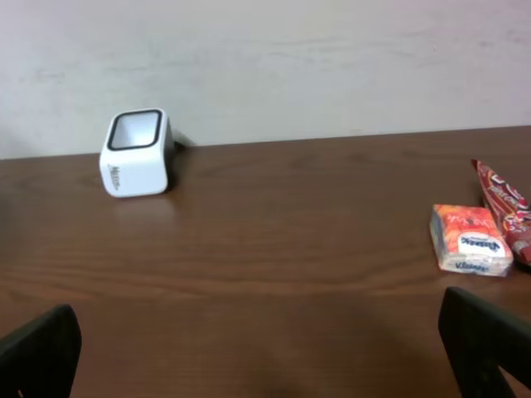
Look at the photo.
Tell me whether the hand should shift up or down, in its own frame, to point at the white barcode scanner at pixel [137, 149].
Down.
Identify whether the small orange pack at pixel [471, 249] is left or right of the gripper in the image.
Right.
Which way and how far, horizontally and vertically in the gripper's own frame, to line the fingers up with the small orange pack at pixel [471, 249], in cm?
19.1 cm right, 9.7 cm down.
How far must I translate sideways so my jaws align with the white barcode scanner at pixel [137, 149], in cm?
15.1 cm left.
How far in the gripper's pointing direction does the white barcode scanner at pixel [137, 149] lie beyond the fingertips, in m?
0.390 m.
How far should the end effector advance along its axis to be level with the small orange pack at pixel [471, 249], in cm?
19.1 cm.
